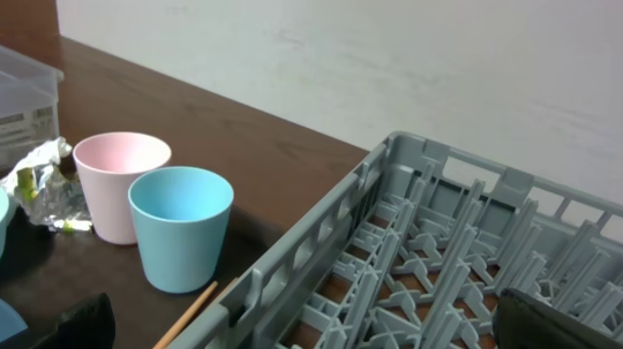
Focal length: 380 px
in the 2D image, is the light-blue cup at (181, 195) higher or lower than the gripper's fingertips higher
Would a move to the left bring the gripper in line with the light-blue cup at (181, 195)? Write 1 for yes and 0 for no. 1
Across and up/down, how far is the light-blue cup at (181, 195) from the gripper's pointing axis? 0.105 metres to the left, 0.068 metres down
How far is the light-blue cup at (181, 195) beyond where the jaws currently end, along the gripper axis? 0.212 metres
